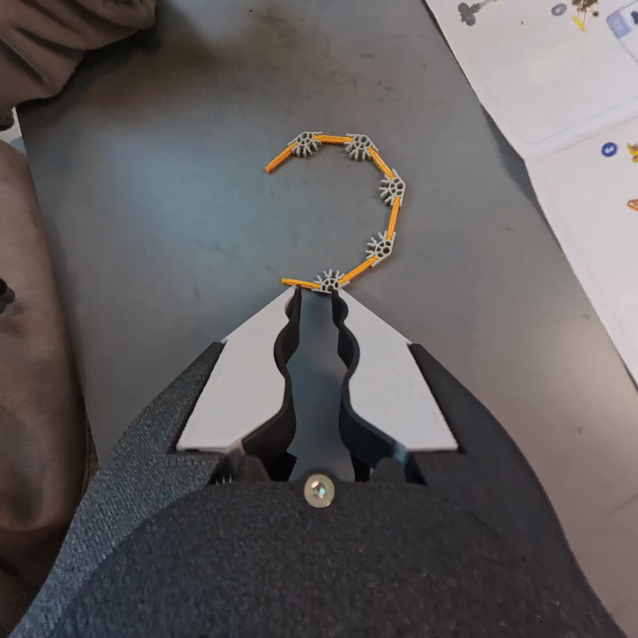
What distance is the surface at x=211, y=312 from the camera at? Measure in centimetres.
about 18.3 cm
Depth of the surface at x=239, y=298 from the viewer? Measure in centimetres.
about 17.9 cm
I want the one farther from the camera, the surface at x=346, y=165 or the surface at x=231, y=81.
the surface at x=231, y=81
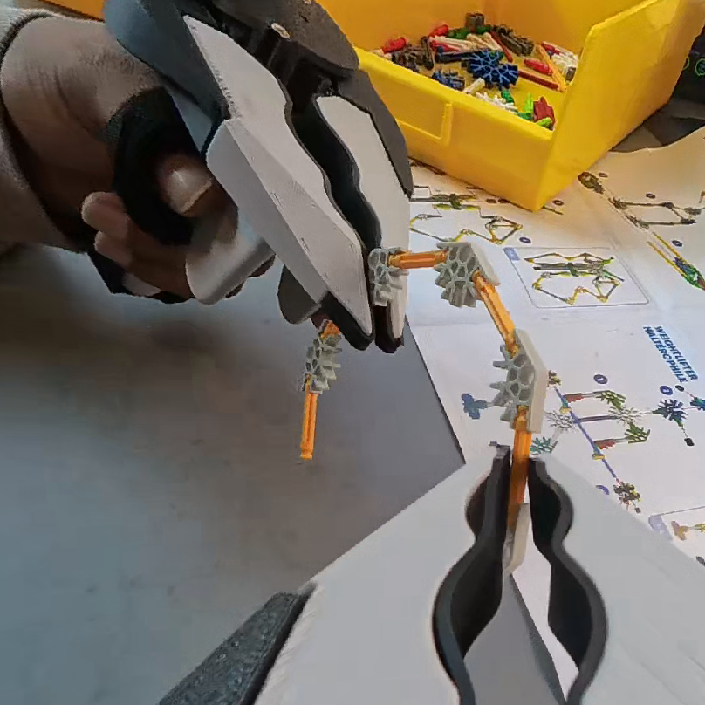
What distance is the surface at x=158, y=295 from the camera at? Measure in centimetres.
about 33.1 cm
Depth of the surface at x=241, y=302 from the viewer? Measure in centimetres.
about 36.3 cm
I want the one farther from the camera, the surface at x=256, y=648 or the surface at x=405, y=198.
the surface at x=405, y=198
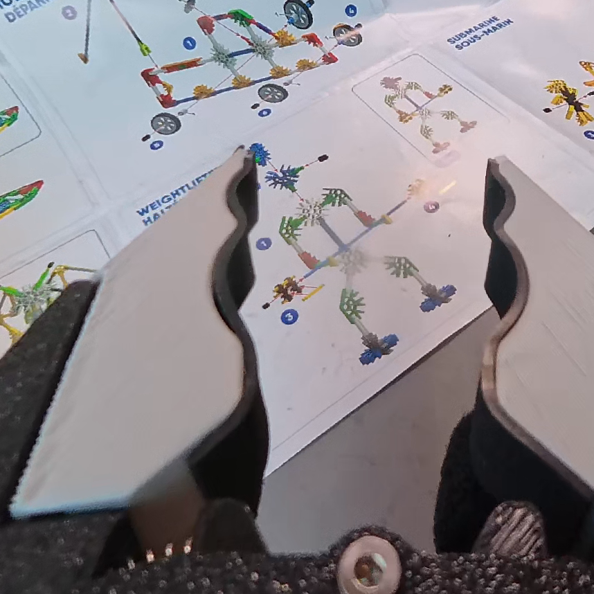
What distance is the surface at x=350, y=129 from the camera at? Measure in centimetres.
about 26.9 cm
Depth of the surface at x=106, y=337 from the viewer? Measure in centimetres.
about 8.9 cm
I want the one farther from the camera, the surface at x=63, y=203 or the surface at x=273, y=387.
the surface at x=63, y=203
